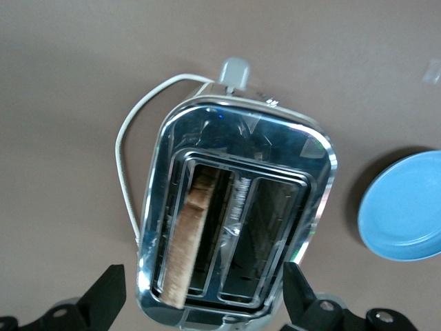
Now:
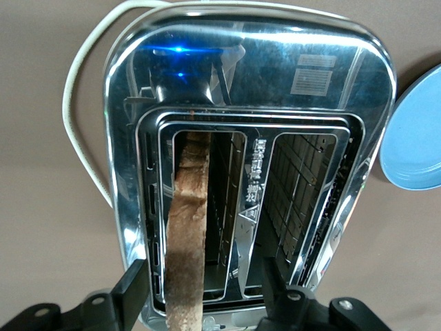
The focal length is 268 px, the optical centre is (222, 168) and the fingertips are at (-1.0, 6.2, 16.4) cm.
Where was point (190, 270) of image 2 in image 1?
[186, 248]
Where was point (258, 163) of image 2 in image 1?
[243, 194]
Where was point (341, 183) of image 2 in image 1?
[297, 220]
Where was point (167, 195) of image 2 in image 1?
[181, 202]
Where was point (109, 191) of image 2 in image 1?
[133, 205]
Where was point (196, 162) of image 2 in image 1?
[204, 186]
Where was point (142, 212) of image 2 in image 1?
[163, 211]
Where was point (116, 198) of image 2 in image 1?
[149, 197]
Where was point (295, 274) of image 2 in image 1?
[258, 289]
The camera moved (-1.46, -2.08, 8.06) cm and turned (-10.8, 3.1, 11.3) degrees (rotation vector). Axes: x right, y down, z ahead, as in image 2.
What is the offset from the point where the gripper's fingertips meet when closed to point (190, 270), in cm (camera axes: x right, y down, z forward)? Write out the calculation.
In image 1: (186, 248)
Lens distortion: small
Corrected for the turn = (186, 248) rotated by (10.8, -3.1, -11.3) degrees = (184, 203)
Disparity in y = 203 - 270 = -67 px
Pixels from centre = 203 - 168 = 35 px
Depth = (focal length * move down - pixels from centre * move ahead) / disparity = (268 * (-2.08) - 35 * 8.06) / (-67) = (-557.44 - 282.1) / (-67) = -839.54 / (-67) = 12.5 cm
Right of the camera = (x - centre x) * depth / focal length = (190 - 222) * 12.5 / 268 = -1.5 cm
Down from the camera = (y - centre y) * depth / focal length = (270 - 168) * 12.5 / 268 = 4.8 cm
From the fingertips = (right, down, depth) - fingertips = (-1.5, 4.8, 12.5) - (-1.0, 6.2, 16.4) = (-0.5, -1.4, -3.9) cm
Is that point where the fingertips would close? no
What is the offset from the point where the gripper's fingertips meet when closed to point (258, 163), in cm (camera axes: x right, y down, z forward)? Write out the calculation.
In image 1: (243, 194)
Lens distortion: small
Corrected for the turn = (243, 194) rotated by (10.8, -3.1, -11.3) degrees = (228, 140)
Disparity in x = 228 - 258 = -30 px
Pixels from centre = 228 - 222 = 6 px
Depth = (focal length * move right - pixels from centre * move ahead) / disparity = (268 * (-1.46) - 6 * 8.06) / (-30) = (-391.28 - 48.36) / (-30) = -439.64 / (-30) = 14.7 cm
Right of the camera = (x - centre x) * depth / focal length = (258 - 222) * 14.7 / 268 = 2.0 cm
Down from the camera = (y - centre y) * depth / focal length = (163 - 168) * 14.7 / 268 = -0.3 cm
From the fingertips = (right, down, depth) - fingertips = (2.0, -0.3, 14.7) - (-1.0, 6.2, 16.4) = (3.0, -6.5, -1.7) cm
Is that point where the fingertips would close? no
